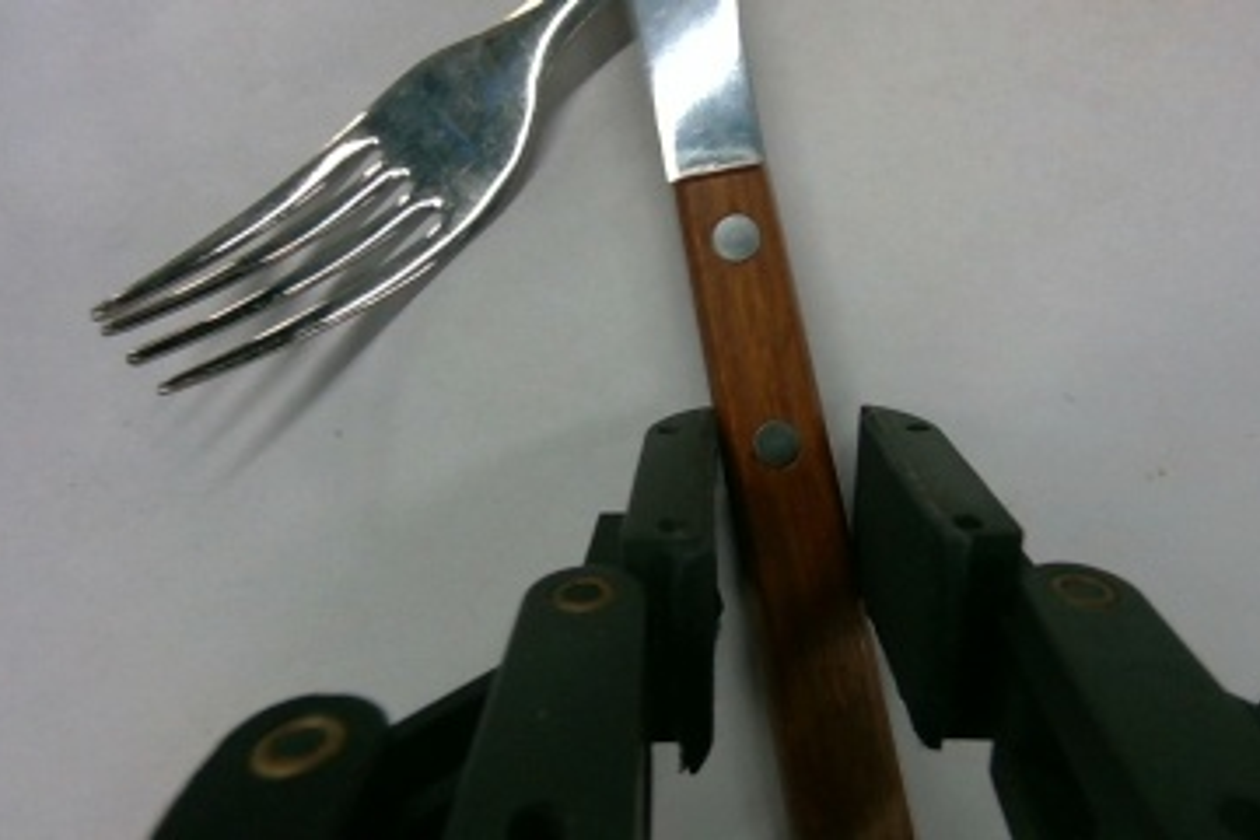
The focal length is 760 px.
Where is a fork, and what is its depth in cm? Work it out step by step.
Position in the image: (372, 218)
Opposite edges: (333, 136), (434, 270)
Span in the image = sqrt((434 - 333)^2 + (270 - 136)^2) = 168 px
Actual span ≈ 2.4 cm
Depth = focal length * actual span / span in the image = 760 * 2.4 / 168 = 10.9 cm
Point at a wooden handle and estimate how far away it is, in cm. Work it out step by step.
Position in the image: (834, 743)
Opposite edges: (737, 520), (836, 499)
Span in the image = sqrt((836 - 737)^2 + (520 - 499)^2) = 101 px
Actual span ≈ 1.2 cm
Depth = focal length * actual span / span in the image = 760 * 1.2 / 101 = 9.0 cm
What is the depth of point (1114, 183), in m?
0.11
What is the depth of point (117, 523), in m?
0.11
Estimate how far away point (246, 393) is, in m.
0.11
